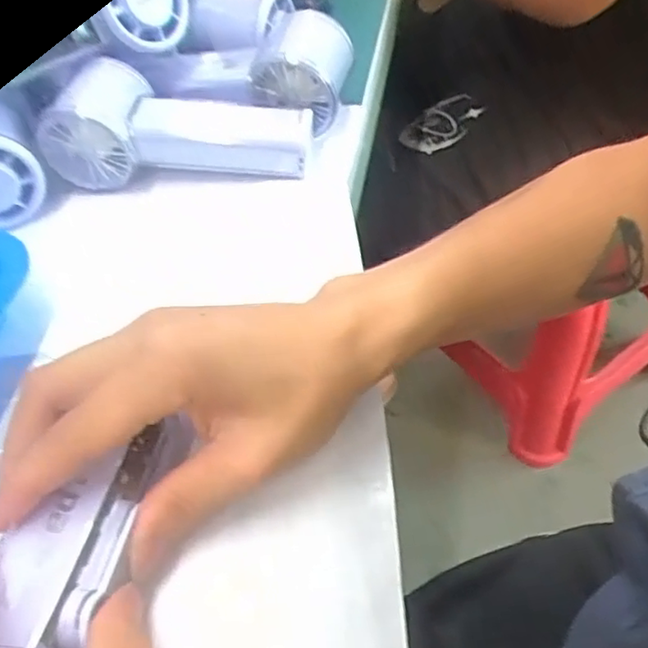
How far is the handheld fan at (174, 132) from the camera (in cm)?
36.8
